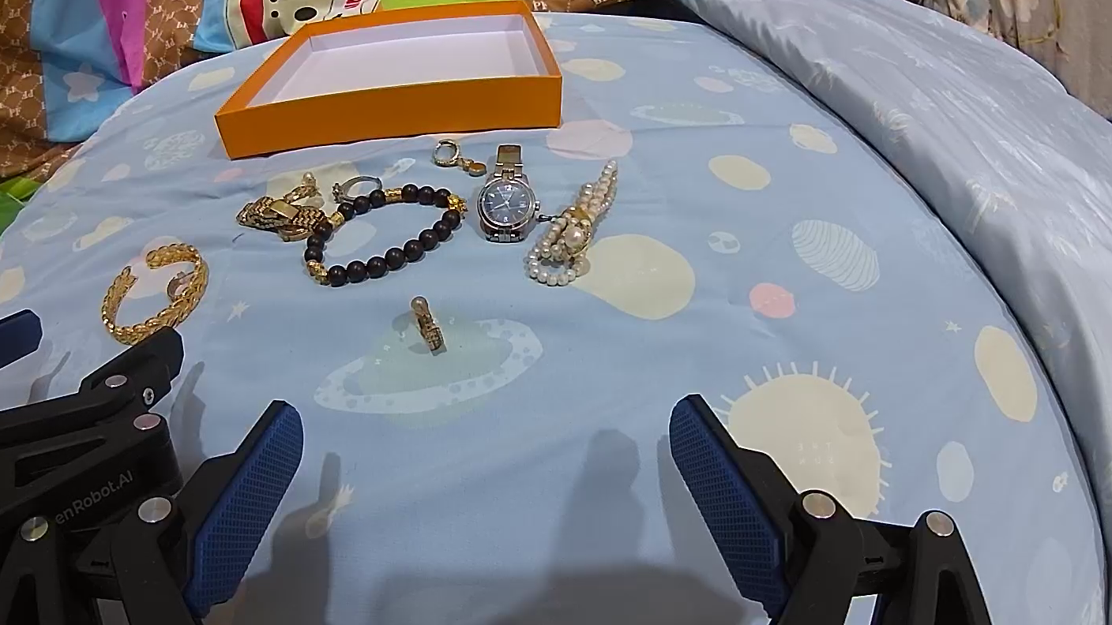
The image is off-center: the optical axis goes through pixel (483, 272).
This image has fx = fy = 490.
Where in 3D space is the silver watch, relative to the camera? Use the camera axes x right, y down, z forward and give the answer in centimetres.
(0.9, -2.9, 20.4)
